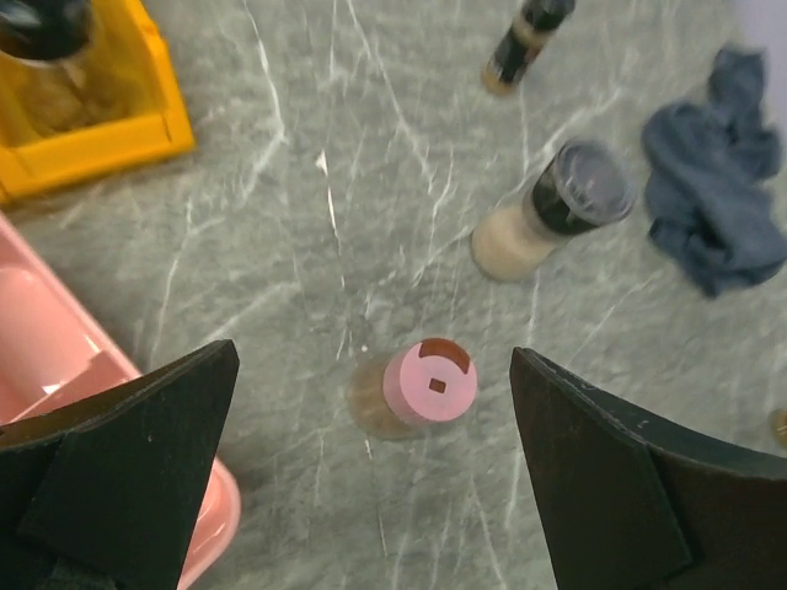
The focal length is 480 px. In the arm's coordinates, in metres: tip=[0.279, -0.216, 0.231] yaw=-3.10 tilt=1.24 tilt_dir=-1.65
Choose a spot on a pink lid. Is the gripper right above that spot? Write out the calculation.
Pink lid: pixel (431, 380)
Going straight down, the gripper lands at: (286, 417)
Gap right in the image ~ 0.064 m
Gap up in the image ~ 0.012 m
Image right, in the arm's axes = (cos(yaw), sin(yaw)) = (cos(-3.10), sin(-3.10)) = (-0.999, -0.042)
Image up, in the arm's axes = (-sin(yaw), cos(yaw)) = (0.042, -0.999)
Move = gap right * image right + gap up * image up = 0.064 * (-0.999, -0.042) + 0.012 * (0.042, -0.999) = (-0.063, -0.015) m
New position = tip + move = (0.279, -0.216) + (-0.063, -0.015) = (0.216, -0.231) m
Length of the move = sqrt((-0.063)**2 + (-0.015)**2) = 0.065 m
Lined up (within 0.02 m)? 0.065 >= 0.02, so no
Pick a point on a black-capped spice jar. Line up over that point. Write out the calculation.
Black-capped spice jar: pixel (539, 17)
Going straight down, the gripper lands at: (286, 417)
Gap right in the image ~ 0.166 m
Gap up in the image ~ 0.320 m
Image right, in the arm's axes = (cos(yaw), sin(yaw)) = (cos(-3.10), sin(-3.10)) = (-0.999, -0.042)
Image up, in the arm's axes = (-sin(yaw), cos(yaw)) = (0.042, -0.999)
Move = gap right * image right + gap up * image up = 0.166 * (-0.999, -0.042) + 0.320 * (0.042, -0.999) = (-0.152, -0.327) m
New position = tip + move = (0.279, -0.216) + (-0.152, -0.327) = (0.127, -0.543) m
Length of the move = sqrt((-0.152)**2 + (-0.327)**2) = 0.361 m
Lined up already (within 0.02 m)? 0.361 >= 0.02, so no
